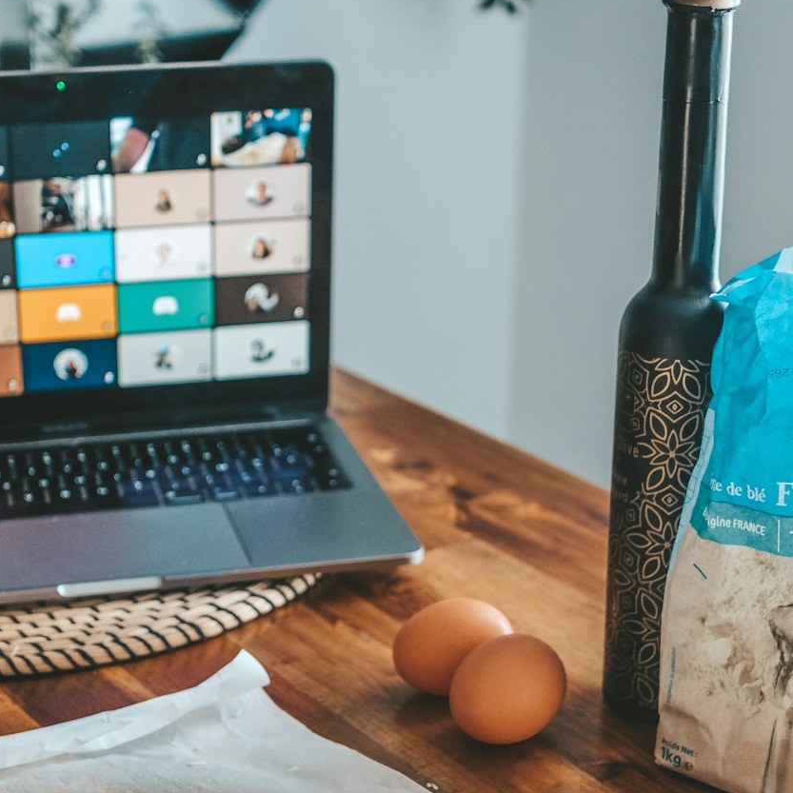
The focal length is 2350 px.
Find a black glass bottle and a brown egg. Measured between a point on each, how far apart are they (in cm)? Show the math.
Black glass bottle: at (670, 328), depth ≈ 94.7 cm
Brown egg: at (444, 640), depth ≈ 102.5 cm
Gap across the image ≈ 15.5 cm
Depth gap = 102.5 - 94.7 = 7.8 cm
Total distance = √(gap across the image² + depth gap²) = √(15.5² + 7.8²) = 17.4 cm
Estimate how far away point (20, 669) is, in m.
1.054
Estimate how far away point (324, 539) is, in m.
1.127
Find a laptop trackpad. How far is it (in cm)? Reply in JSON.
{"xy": [100, 548], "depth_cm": 111.0}
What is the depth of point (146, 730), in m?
1.005
